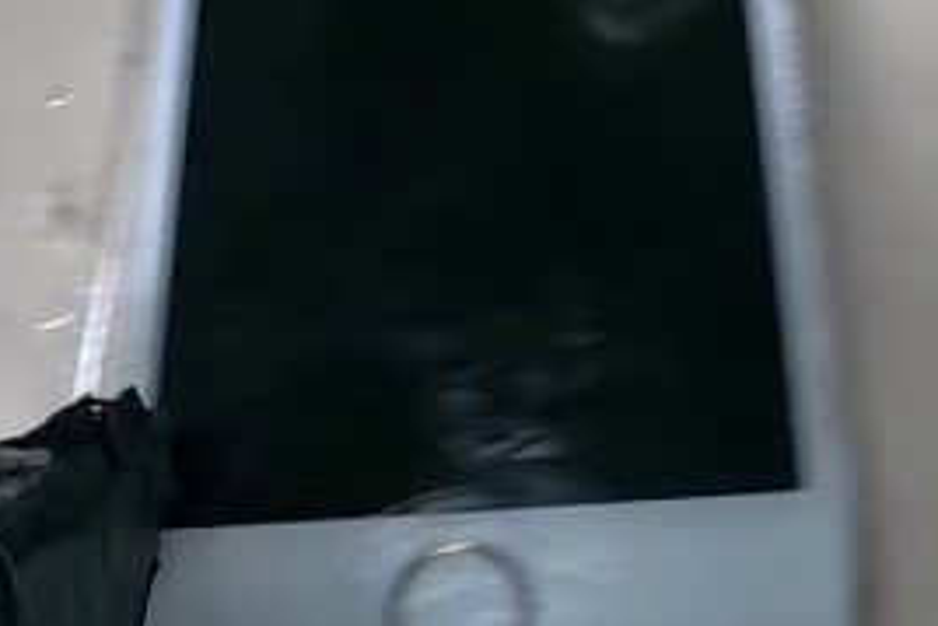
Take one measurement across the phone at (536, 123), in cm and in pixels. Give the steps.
Actual size ≈ 6.3 cm
Opposite edges: (130, 144), (816, 109)
Size in the image = √((816 − 130)² + (144 − 109)²) = 687 px
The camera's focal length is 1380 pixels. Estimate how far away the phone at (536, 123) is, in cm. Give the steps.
Distance = focal length × actual size ÷ size in the image = 1380 × 6.3 ÷ 687 = 12.7 cm
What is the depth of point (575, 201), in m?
0.117
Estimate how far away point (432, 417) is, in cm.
11.1
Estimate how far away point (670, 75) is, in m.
0.120
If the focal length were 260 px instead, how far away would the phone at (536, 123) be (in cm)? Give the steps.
Distance = focal length × actual size ÷ size in the image = 260 × 6.3 ÷ 687 = 2.4 cm
